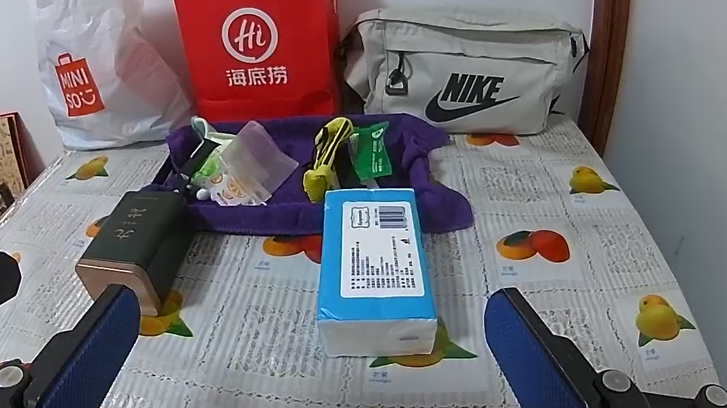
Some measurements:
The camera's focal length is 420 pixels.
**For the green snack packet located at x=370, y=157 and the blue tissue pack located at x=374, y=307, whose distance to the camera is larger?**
The farther one is the green snack packet.

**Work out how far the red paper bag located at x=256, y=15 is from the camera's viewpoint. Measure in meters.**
Roughly 0.568 m.

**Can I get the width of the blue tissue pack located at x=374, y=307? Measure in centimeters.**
8.5 cm wide.

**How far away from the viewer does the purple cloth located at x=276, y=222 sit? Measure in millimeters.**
Roughly 438 mm from the viewpoint.

